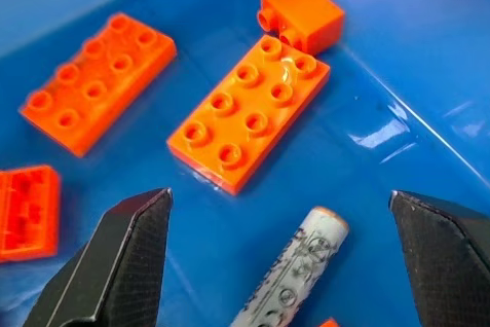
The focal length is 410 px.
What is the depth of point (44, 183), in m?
0.15
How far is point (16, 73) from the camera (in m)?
0.18
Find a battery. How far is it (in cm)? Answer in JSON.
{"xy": [273, 305], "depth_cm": 12.5}
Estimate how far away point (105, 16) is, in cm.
19.4
